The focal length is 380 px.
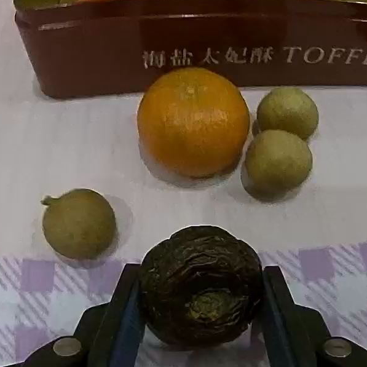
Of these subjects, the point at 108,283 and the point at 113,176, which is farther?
the point at 113,176

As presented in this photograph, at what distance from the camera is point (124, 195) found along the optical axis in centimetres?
14.7

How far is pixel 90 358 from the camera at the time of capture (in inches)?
3.01

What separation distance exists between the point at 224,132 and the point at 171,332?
0.069 m

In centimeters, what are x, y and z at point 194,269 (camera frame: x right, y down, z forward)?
(0.3, 2.4, 10.3)

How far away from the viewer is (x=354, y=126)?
0.164m

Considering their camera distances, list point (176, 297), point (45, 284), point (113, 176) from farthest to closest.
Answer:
point (113, 176), point (45, 284), point (176, 297)

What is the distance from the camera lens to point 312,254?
135 millimetres

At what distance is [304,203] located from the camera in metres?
0.145

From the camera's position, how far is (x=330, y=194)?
0.147 meters

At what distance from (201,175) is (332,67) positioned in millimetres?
85

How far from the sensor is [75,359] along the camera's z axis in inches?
2.95

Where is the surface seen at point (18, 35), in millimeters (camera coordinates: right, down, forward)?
(-97, -85, 195)

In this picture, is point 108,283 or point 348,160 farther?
point 348,160

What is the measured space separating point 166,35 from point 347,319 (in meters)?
0.129

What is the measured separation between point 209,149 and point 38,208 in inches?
2.83

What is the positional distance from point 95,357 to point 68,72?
0.399 feet

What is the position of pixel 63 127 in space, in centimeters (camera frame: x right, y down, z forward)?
(-5.3, -2.5, 16.3)

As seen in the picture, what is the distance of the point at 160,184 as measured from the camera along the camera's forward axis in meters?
0.149

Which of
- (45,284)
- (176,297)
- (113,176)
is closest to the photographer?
(176,297)

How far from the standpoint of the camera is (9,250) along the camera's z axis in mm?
135

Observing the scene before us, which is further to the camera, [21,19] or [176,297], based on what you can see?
[21,19]

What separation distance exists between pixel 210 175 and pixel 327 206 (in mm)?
49
